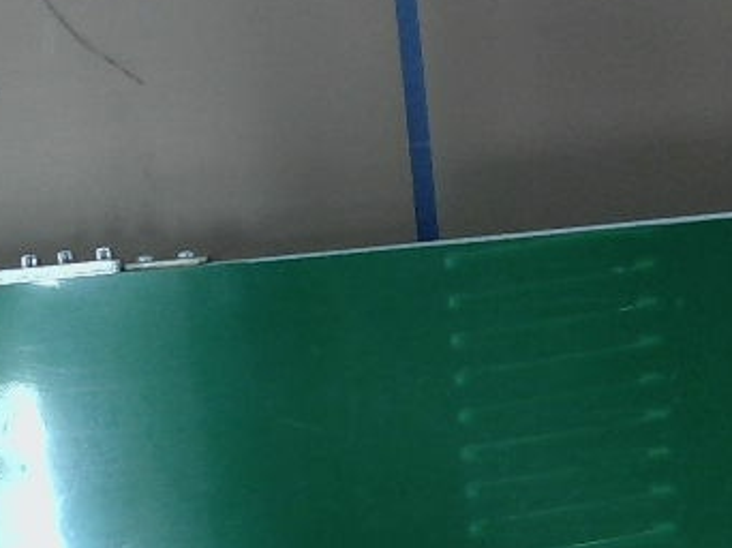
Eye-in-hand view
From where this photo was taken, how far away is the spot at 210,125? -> 445 millimeters
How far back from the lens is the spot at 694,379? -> 408 millimeters
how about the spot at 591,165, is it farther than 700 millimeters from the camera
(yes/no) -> no
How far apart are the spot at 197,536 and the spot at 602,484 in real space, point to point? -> 162 millimeters
